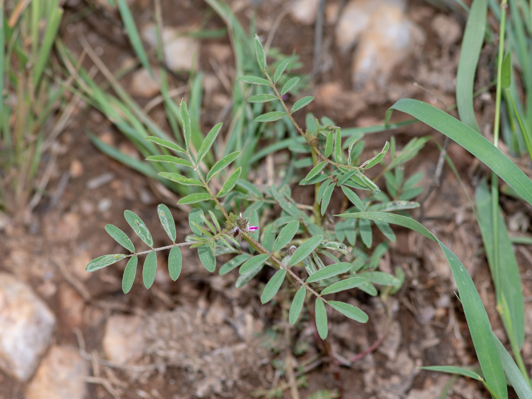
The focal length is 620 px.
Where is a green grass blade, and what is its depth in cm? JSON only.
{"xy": [505, 263], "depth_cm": 29.1}
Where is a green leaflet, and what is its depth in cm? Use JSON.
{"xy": [344, 285], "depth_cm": 23.8}
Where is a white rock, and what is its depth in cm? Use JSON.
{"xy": [384, 46], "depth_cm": 36.6}
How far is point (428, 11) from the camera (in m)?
0.38
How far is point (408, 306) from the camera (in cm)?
31.3
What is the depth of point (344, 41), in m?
0.38
